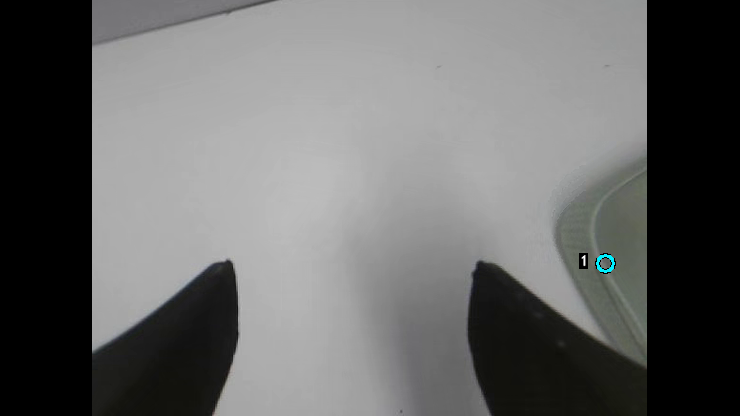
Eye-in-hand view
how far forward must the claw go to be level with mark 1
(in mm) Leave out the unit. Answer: 153
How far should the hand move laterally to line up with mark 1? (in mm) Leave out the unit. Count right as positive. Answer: 160
